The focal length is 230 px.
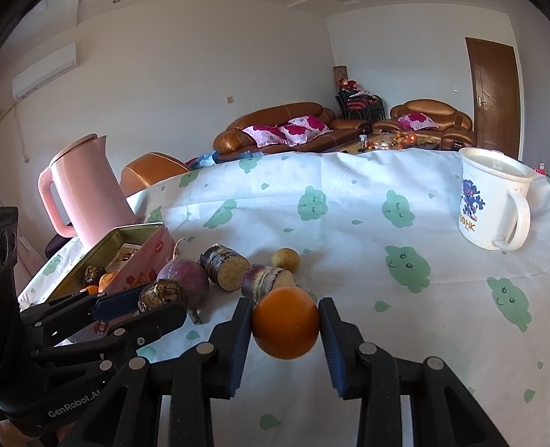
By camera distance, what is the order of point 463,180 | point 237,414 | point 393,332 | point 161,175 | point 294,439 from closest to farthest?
point 294,439 → point 237,414 → point 393,332 → point 463,180 → point 161,175

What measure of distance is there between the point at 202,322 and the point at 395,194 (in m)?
0.285

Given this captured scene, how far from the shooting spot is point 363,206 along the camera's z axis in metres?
0.303

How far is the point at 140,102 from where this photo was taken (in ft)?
6.409

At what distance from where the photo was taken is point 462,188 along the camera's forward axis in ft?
0.647

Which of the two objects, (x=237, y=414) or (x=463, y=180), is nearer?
(x=237, y=414)

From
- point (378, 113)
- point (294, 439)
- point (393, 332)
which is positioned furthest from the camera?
point (378, 113)

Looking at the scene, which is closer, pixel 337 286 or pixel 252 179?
pixel 337 286

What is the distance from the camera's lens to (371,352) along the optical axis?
0.224 ft

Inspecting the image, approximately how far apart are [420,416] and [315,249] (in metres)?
0.207

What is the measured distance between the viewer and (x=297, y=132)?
101.05 inches

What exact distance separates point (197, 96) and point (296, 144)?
133.6cm

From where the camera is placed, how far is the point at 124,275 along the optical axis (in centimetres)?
21.1

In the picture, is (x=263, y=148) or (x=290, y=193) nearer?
(x=290, y=193)

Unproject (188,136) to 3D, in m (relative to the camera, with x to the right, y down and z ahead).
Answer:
(-1.008, -1.032, 2.445)

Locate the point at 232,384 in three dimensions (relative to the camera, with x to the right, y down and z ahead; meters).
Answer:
(-0.015, 0.053, 0.063)

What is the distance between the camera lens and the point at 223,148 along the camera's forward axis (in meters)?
2.488

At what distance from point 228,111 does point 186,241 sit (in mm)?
2803

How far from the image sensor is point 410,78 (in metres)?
2.812

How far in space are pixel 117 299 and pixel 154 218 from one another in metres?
0.330

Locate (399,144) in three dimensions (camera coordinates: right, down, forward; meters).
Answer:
(1.012, -0.681, 1.635)

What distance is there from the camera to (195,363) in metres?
0.065

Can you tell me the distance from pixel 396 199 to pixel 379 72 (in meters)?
4.268
